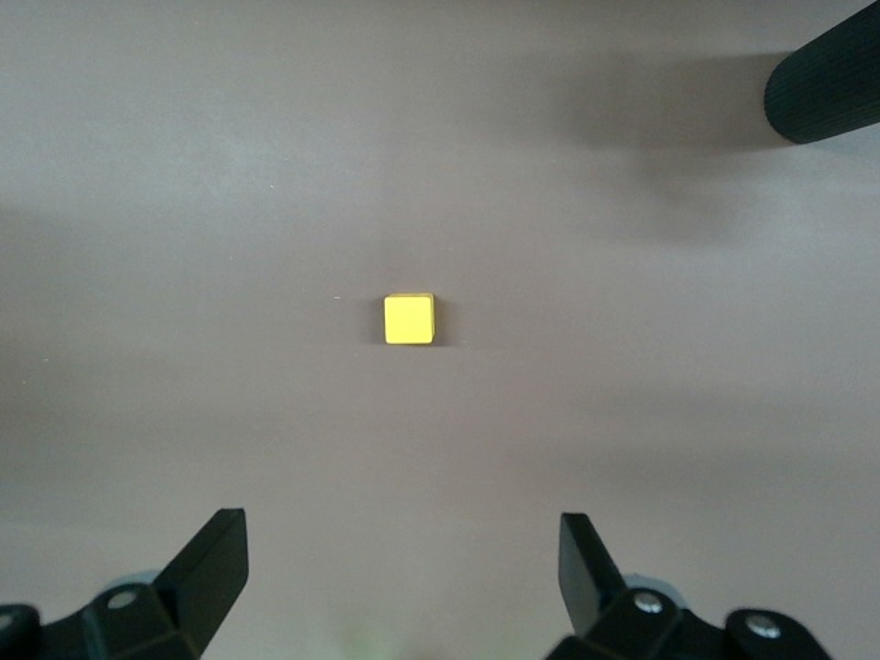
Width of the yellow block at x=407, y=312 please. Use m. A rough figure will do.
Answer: 0.05 m.
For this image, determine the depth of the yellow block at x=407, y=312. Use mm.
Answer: 565 mm.
